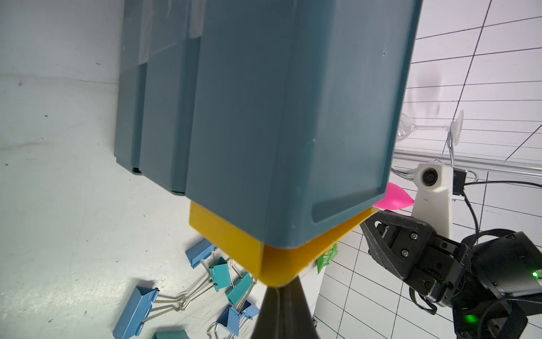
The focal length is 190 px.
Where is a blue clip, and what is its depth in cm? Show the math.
Position in the image: (138, 307)
Edges: (124, 307), (145, 318)
Span in pixels = √((145 - 124)² + (318 - 307)²) = 24 px
Actual span ≈ 2.7 cm
Distance from the camera = focal length × actual span / span in pixels = 190 × 2.7 / 24 = 21.4 cm
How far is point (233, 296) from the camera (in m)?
0.354
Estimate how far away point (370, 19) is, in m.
0.085
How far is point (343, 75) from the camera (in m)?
0.073
